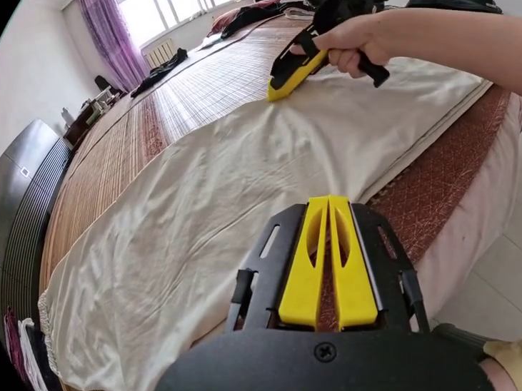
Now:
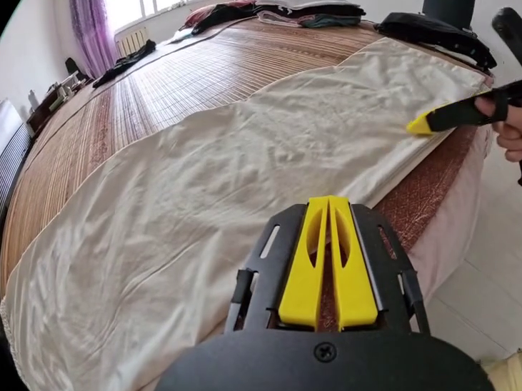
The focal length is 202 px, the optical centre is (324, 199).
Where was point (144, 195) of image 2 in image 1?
[209, 170]
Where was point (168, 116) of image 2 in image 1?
[220, 109]
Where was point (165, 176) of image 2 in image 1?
[227, 154]
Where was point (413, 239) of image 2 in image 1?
[453, 192]
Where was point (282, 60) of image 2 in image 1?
hidden
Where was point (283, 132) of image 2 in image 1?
[330, 110]
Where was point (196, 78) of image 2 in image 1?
[238, 75]
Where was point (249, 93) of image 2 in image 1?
hidden
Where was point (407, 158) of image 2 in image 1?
[442, 124]
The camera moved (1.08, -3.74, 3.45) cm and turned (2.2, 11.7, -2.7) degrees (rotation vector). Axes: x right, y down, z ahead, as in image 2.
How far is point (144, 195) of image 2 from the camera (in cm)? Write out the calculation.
In image 1: (209, 170)
Lens distortion: too large to triangulate
Estimated depth ~ 20.4 cm
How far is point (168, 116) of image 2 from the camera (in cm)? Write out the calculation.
In image 1: (220, 109)
Lens distortion: too large to triangulate
Estimated depth ~ 33.8 cm
